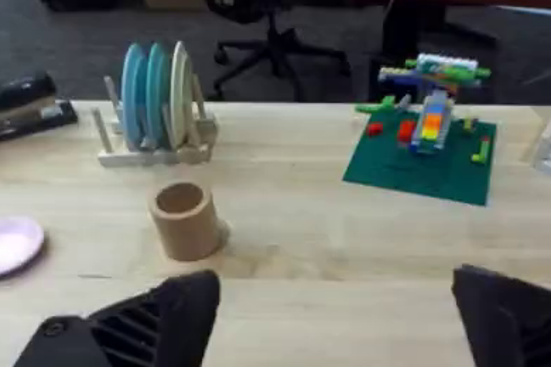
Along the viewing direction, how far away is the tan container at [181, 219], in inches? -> about 18.2 in
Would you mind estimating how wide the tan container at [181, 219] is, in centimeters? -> about 5.5 cm
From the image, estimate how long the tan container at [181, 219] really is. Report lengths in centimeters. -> about 7.7 cm
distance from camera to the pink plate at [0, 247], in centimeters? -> about 51.1 cm
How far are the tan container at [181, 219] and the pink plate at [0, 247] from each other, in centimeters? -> about 20.1 cm
